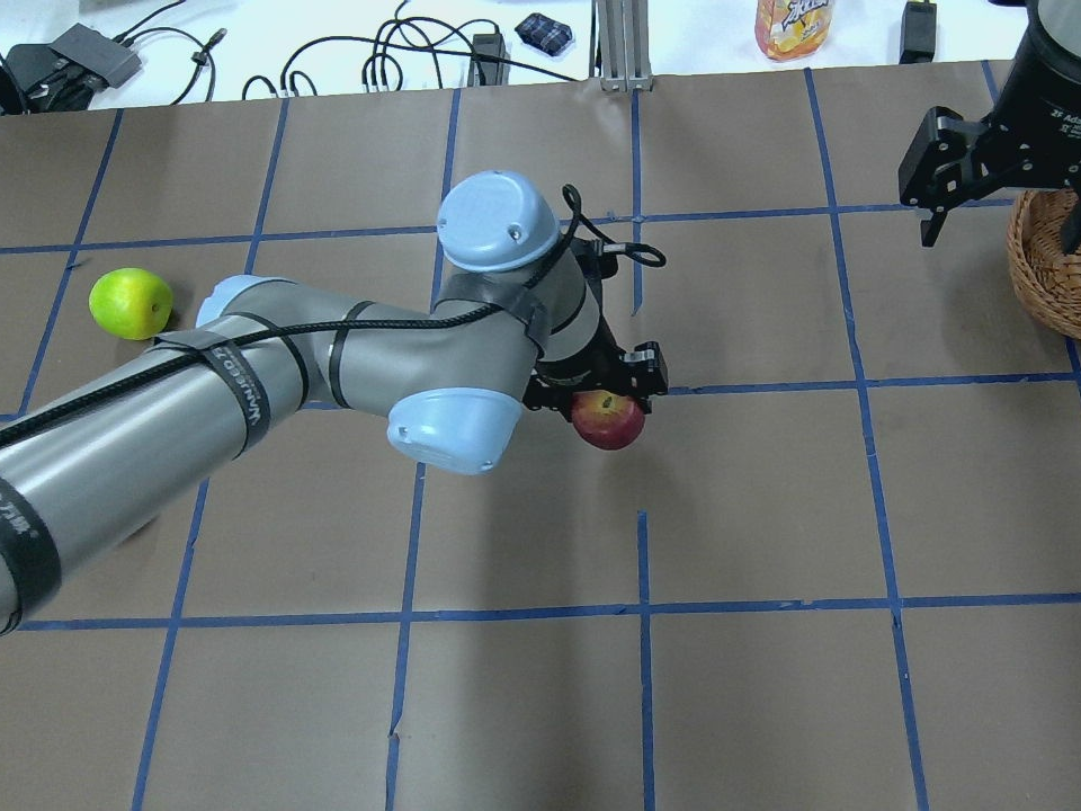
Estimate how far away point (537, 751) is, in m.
0.739
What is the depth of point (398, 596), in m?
0.805
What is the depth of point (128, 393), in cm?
39.6
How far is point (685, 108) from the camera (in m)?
1.048
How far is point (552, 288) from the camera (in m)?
0.542
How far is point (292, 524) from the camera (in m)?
0.840
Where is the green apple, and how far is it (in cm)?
(133, 303), 89.5 cm
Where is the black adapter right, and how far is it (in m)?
(918, 21), 1.176 m
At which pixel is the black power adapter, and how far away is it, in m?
(490, 60), 1.184 m
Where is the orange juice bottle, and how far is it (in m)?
(786, 30), 1.135 m
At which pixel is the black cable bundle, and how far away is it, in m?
(479, 41), 1.213 m
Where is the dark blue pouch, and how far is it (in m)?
(551, 36), 1.204 m
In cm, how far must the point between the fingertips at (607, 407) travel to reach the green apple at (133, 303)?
56.2
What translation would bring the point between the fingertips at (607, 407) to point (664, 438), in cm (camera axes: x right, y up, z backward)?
6.2, -3.5, -6.1
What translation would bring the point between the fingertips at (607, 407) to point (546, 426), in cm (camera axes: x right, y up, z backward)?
-6.9, -2.1, -7.1
